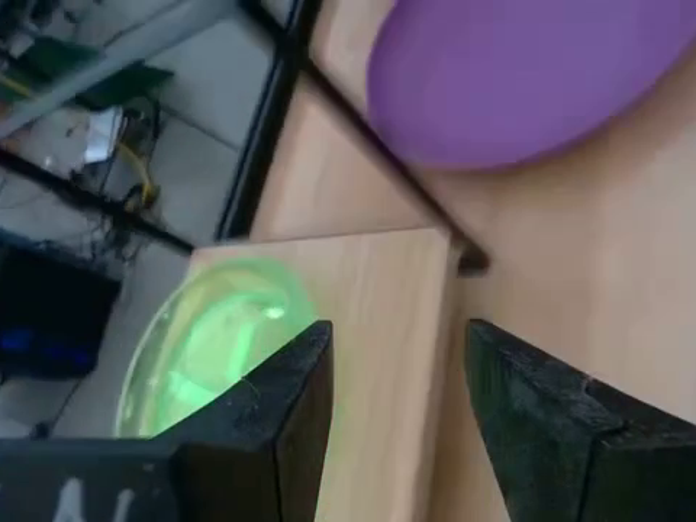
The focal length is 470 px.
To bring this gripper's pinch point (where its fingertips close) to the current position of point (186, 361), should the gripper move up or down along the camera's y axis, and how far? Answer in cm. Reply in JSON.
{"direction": "down", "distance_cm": 3.9}

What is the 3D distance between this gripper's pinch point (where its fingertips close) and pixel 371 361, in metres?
0.10

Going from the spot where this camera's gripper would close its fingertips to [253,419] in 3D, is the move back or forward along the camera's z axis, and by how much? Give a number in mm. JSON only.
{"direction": "back", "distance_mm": 47}

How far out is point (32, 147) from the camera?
3449 mm

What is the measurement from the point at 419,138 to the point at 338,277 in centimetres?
10.1

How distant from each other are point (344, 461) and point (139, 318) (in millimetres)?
2232

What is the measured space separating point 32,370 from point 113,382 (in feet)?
1.19

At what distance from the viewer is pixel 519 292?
22.3cm

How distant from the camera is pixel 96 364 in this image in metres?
2.28

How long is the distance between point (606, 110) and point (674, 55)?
32 mm

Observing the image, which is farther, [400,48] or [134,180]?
[134,180]

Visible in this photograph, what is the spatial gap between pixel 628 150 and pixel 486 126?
73 millimetres

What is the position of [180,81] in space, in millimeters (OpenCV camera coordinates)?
(-999, -1069, 2826)

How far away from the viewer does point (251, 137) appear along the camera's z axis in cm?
38.4

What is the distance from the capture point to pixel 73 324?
2.28 metres

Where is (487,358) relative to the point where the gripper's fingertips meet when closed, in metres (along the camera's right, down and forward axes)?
(0.014, -0.001, -0.020)

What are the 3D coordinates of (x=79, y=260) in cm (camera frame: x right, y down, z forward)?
(-136.9, -0.3, 240.6)

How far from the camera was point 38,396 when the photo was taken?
7.522 ft

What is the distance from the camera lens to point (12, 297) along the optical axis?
82.62 inches

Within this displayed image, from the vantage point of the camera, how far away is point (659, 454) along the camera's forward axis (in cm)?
4.6

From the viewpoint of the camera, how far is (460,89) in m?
0.28

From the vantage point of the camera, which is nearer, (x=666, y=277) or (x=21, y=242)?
(x=666, y=277)

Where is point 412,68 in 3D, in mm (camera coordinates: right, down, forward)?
(42, -126, 308)

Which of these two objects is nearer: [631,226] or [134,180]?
[631,226]

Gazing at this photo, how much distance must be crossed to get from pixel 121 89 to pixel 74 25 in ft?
4.23

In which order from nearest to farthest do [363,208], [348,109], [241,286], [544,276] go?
[348,109] → [544,276] → [241,286] → [363,208]

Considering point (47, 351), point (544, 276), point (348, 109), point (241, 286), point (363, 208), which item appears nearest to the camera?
point (348, 109)
